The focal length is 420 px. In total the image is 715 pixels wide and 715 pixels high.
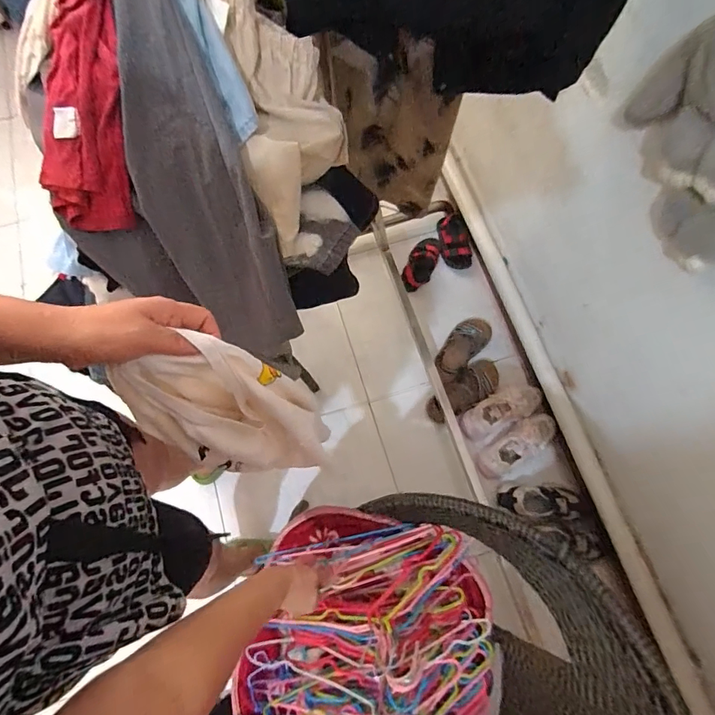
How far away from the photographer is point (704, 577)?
932 millimetres

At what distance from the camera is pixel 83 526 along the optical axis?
347 millimetres

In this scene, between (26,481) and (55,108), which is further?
(55,108)

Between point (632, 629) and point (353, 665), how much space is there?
396 millimetres

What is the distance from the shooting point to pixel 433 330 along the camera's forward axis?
129.6 centimetres

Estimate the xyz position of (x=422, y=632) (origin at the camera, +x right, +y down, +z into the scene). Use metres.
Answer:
(0.104, 0.442, 0.674)

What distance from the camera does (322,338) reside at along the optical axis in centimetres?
130.0

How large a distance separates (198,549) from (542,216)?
1.019 metres

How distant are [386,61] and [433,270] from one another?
66.1cm

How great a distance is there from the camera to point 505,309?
1.297 metres

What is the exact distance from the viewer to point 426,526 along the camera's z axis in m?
0.727

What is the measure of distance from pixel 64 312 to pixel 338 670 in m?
0.633

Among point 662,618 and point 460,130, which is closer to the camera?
point 662,618

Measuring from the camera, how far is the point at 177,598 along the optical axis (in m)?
0.445

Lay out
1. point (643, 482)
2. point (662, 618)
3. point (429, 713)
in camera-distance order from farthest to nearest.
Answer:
point (643, 482), point (662, 618), point (429, 713)

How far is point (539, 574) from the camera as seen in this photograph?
0.545m

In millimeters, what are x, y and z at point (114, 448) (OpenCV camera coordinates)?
(-256, 95, 441)

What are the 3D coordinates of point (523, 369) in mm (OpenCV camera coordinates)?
(496, 37, 1251)

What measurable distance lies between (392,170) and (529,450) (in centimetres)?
82.6

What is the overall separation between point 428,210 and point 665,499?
3.384 ft

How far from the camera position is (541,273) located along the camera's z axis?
1090mm

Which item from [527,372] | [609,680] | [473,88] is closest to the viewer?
[609,680]

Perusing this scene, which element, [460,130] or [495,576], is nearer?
[460,130]
